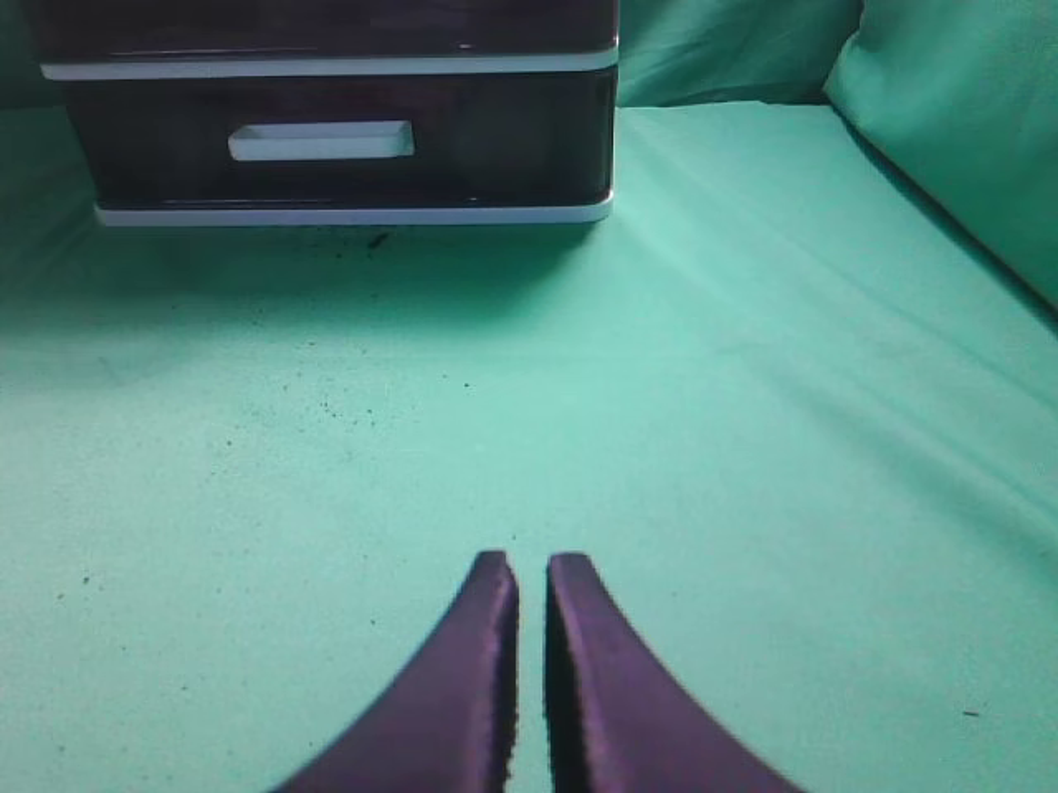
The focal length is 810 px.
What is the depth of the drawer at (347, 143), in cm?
49.2
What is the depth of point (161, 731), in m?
0.240
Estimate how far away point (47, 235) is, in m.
0.513
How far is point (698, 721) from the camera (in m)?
0.074
